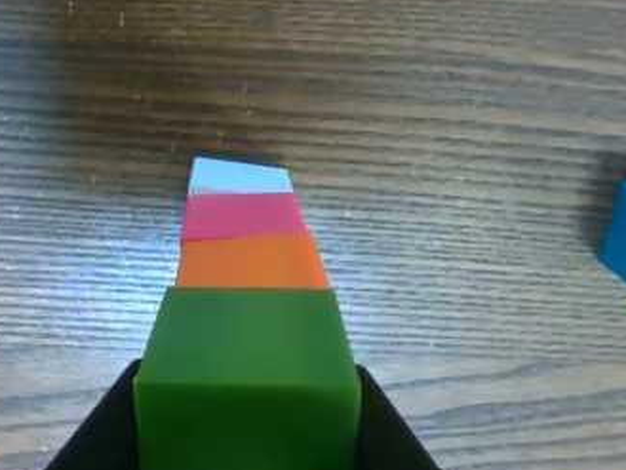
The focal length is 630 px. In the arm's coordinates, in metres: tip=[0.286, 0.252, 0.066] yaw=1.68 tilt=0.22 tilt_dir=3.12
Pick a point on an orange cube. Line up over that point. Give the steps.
Orange cube: at (248, 261)
Spot straight below the gripper: (246, 399)
Offset right in the image ≈ 0.000 m
Offset up in the image ≈ 0.018 m
Image right, in the arm's axes = (cos(yaw), sin(yaw)) = (cos(1.68), sin(1.68)) = (-0.109, 0.994)
Image up, in the arm's axes = (-sin(yaw), cos(yaw)) = (-0.994, -0.109)
Move = offset right · image right + offset up · image up = 0.000 · (-0.109, 0.994) + 0.018 · (-0.994, -0.109) = (-0.018, -0.002) m
Goal = tip + move = (0.286, 0.252) + (-0.018, -0.002) = (0.268, 0.250) m
Length of the move = √((-0.018)² + (-0.002)²) = 0.018 m
Already lined up (within 0.02 m)? 0.018 < 0.02, so yes
